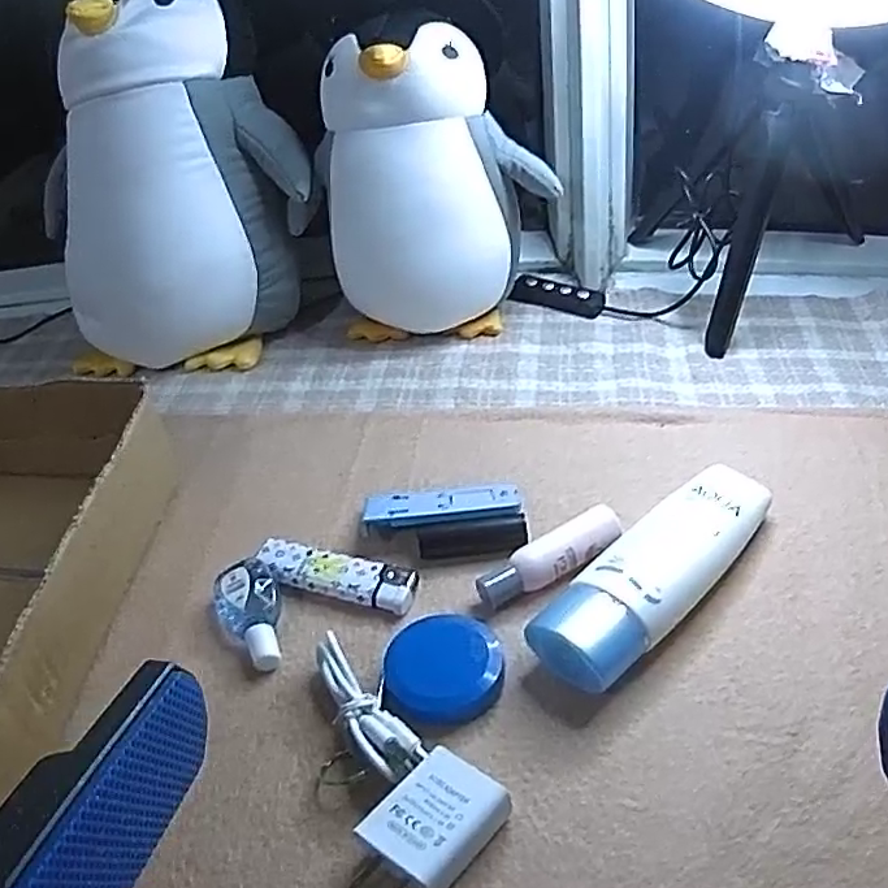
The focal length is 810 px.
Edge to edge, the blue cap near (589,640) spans 1.6 in.
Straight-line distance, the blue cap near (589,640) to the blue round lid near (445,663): 2.4 in.
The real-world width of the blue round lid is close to 2.0 in.
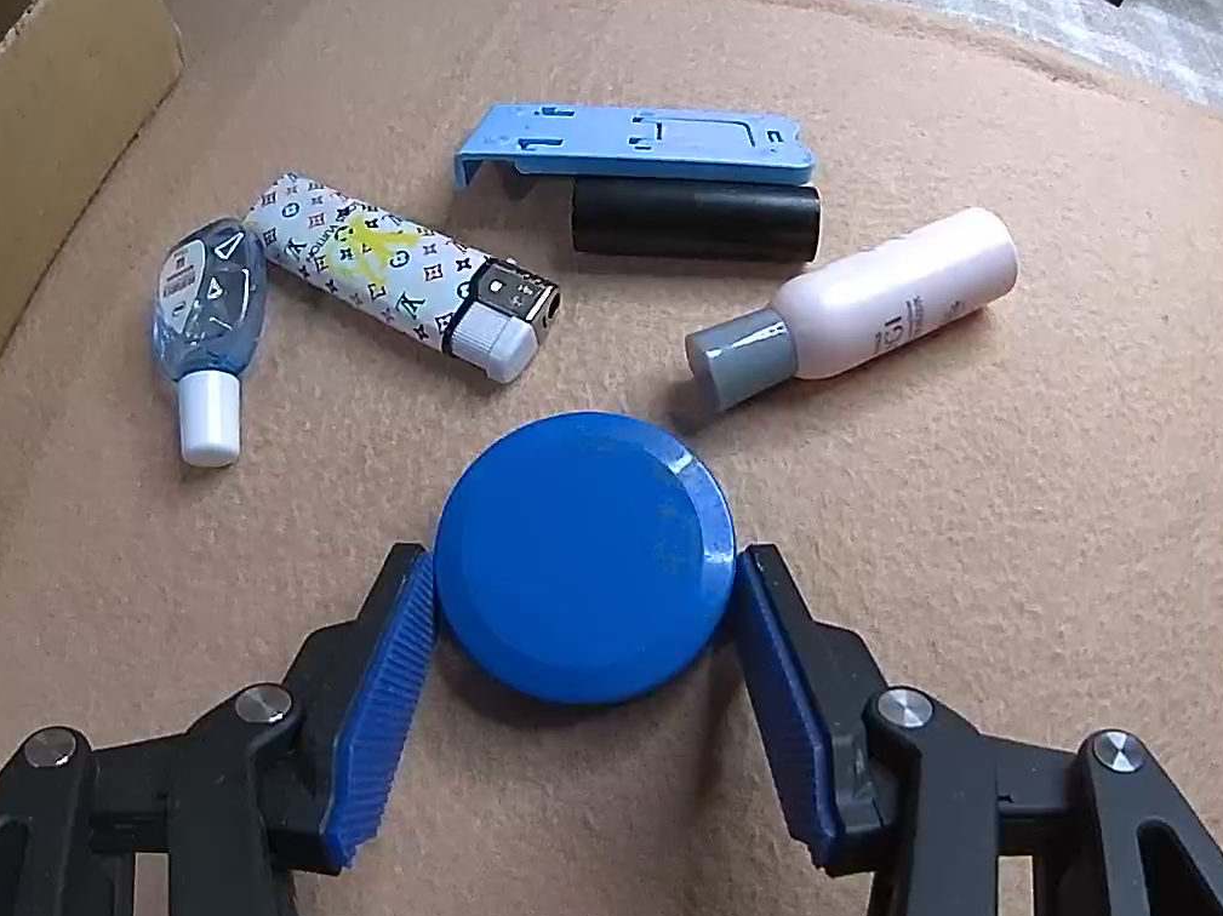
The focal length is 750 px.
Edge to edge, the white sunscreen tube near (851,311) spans 0.8 in.
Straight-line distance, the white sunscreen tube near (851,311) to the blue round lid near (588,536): 2.4 in.
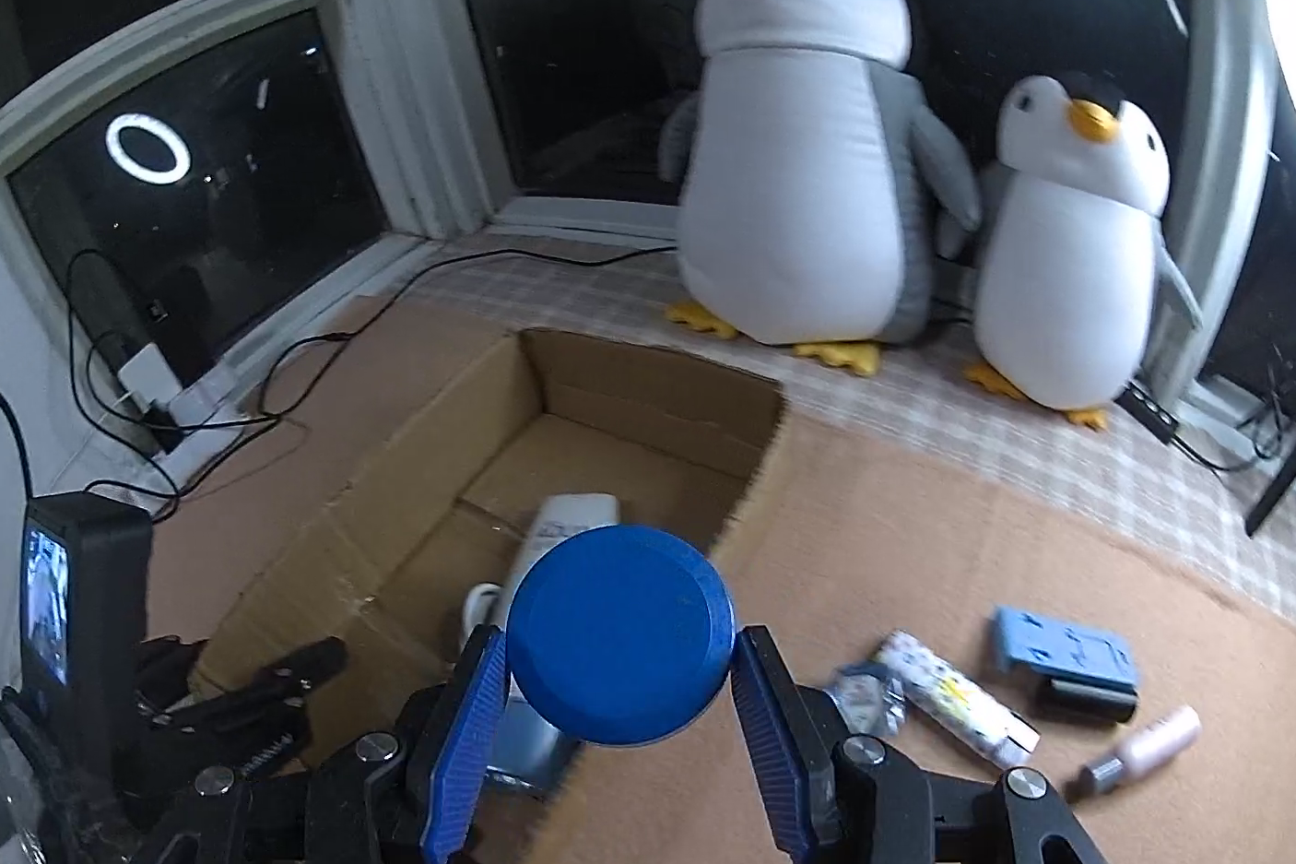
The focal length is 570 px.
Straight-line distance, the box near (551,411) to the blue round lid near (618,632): 9.7 in.
